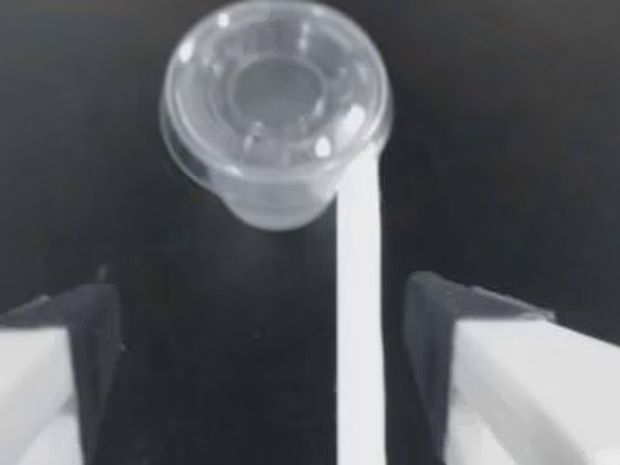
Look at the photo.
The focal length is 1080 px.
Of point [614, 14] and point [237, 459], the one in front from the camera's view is point [237, 459].
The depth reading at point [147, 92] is 24 cm.
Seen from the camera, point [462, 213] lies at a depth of 22 cm.
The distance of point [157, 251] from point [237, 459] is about 5 cm.
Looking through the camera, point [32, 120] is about 24 cm away.
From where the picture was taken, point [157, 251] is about 22 cm away.
